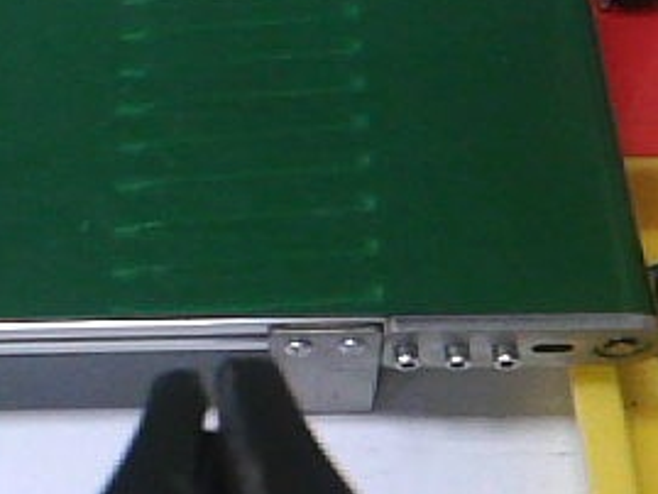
Query: If I'm looking through this camera, how far away is the surface at (172, 409)? A rough figure will do.
Result: 103 millimetres
Query: What's the straight distance from the surface at (417, 243) over to the surface at (324, 169)? A rough figure will do.
Result: 37 millimetres
Query: What distance is the surface at (324, 169) from the camera at? A rough figure will do.
Result: 373 millimetres
Query: For this image, determine the depth of the surface at (160, 157). A rough figure will do.
Result: 372 millimetres
